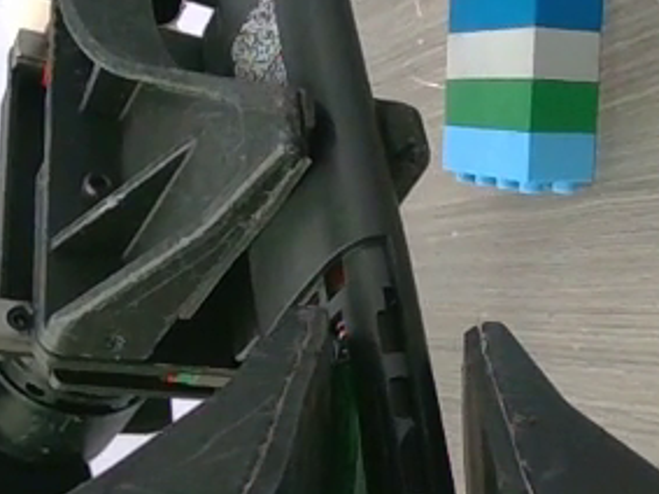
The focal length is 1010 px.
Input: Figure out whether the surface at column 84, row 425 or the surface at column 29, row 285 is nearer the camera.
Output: The surface at column 29, row 285
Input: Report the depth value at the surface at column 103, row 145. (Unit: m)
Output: 0.236 meters
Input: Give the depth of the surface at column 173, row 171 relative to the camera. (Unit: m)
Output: 0.200 meters
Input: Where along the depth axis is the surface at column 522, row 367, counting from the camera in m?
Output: 0.119 meters
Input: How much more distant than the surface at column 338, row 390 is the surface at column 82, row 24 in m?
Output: 0.087 meters
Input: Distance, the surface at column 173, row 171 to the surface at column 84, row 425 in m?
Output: 0.124 meters
